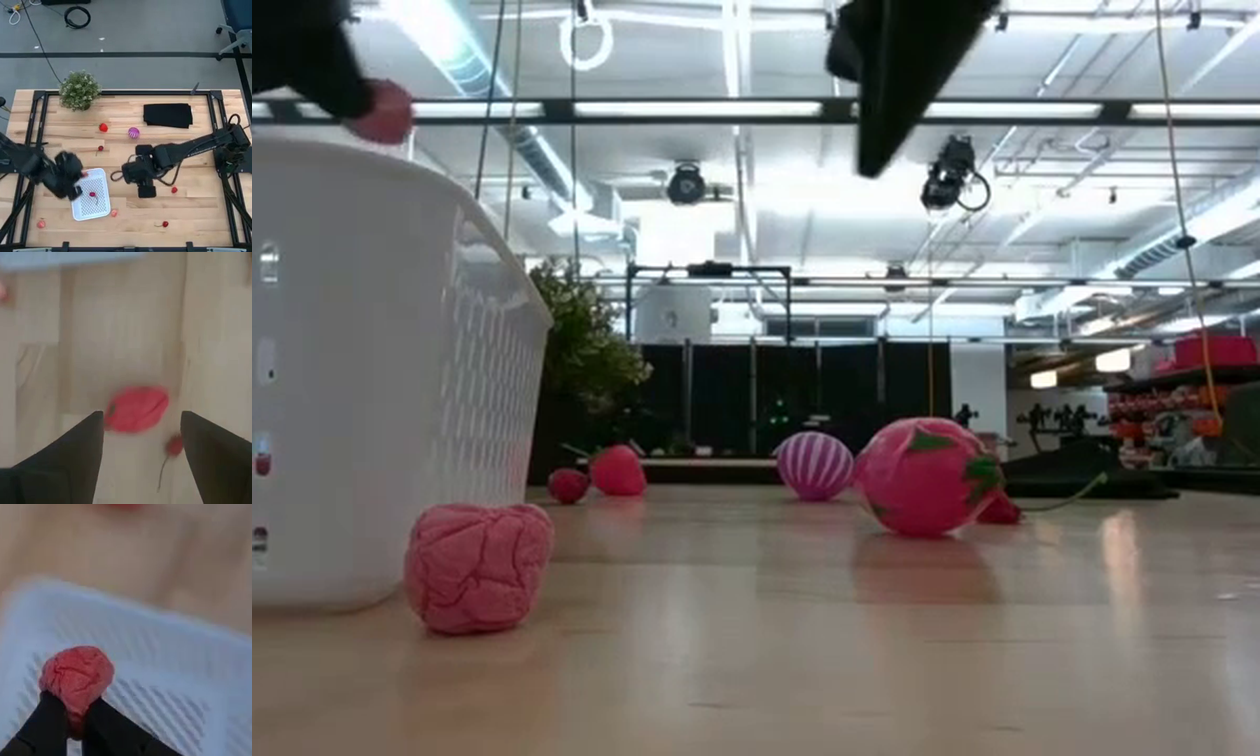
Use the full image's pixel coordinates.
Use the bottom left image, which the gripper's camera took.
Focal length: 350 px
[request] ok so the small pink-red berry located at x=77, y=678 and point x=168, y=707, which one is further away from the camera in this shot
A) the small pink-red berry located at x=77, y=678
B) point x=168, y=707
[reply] B
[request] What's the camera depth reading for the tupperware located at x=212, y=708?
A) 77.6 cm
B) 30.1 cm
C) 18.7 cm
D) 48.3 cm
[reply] B
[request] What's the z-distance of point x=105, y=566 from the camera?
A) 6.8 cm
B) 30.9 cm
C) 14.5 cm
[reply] B
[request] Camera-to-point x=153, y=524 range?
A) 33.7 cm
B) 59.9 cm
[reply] A
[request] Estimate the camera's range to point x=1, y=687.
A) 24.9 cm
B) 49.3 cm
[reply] A
